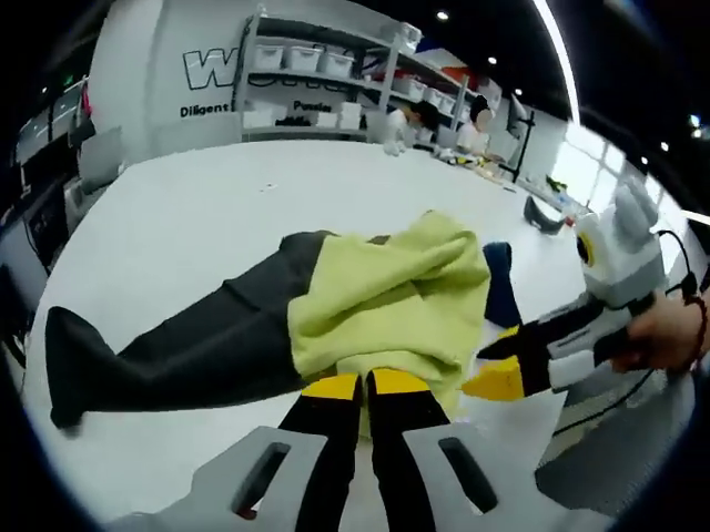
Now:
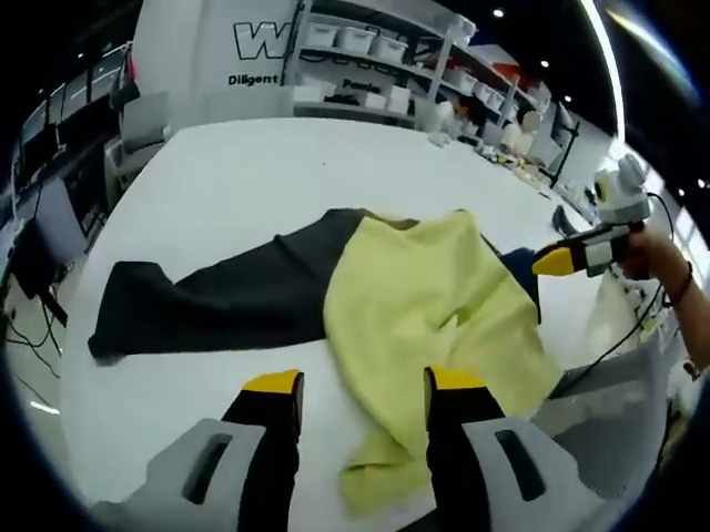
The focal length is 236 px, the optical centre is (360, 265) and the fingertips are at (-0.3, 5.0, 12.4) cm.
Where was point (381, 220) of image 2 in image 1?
[342, 240]
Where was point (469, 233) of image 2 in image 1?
[447, 233]
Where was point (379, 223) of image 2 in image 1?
[344, 242]
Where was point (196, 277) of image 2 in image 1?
[140, 343]
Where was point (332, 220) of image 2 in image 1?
[290, 248]
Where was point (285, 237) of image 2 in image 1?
[235, 280]
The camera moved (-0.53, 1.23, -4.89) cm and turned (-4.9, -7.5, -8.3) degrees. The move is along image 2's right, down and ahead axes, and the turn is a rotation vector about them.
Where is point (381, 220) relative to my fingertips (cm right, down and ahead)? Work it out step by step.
Match in image 1: (342, 240)
Lens distortion: small
Without the rotation = (342, 240) rotated by (4.9, 7.5, 8.3) degrees = (378, 219)
Disparity in x = 378 - 381 = -3 px, too small to triangulate
Depth by eye ~ 35.3 cm
Right of the camera ~ 3.2 cm
Down from the camera ~ -6.9 cm
From the fingertips = (right, down, depth) - fingertips = (3.2, -6.9, 35.3) - (-0.3, 5.0, 12.4) = (3.5, -11.9, 22.9) cm
If I closed now, would that point be between the fingertips? no
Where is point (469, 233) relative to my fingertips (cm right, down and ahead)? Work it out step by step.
Match in image 1: (447, 233)
Lens distortion: too large to triangulate
Depth by eye ~ 29.8 cm
Right of the camera ~ 15.1 cm
Down from the camera ~ -4.5 cm
From the fingertips = (right, down, depth) - fingertips = (15.1, -4.5, 29.8) - (-0.3, 5.0, 12.4) = (15.4, -9.5, 17.4) cm
If I closed now, would that point be between the fingertips? no
